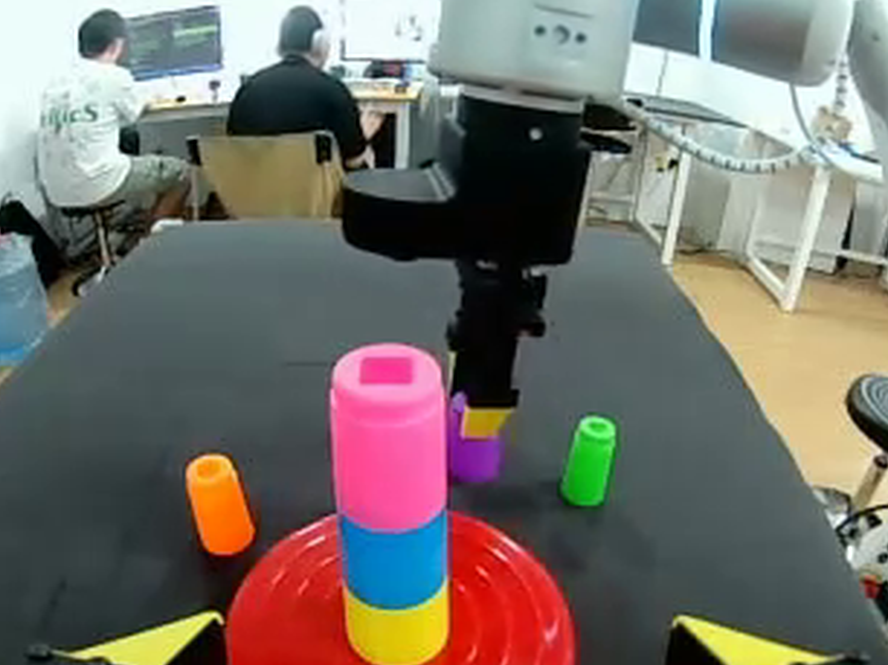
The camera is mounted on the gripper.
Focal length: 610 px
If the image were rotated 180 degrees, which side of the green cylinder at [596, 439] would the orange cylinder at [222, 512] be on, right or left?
Right
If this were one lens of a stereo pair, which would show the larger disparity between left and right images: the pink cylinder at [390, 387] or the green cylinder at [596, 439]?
The pink cylinder
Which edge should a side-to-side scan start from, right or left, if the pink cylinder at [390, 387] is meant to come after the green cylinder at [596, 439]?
Right
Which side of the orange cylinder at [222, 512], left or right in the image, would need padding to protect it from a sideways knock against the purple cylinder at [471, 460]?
Right
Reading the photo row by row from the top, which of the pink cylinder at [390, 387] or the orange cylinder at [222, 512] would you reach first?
The pink cylinder
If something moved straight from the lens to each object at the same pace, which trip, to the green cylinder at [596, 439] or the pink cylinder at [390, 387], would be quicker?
The pink cylinder
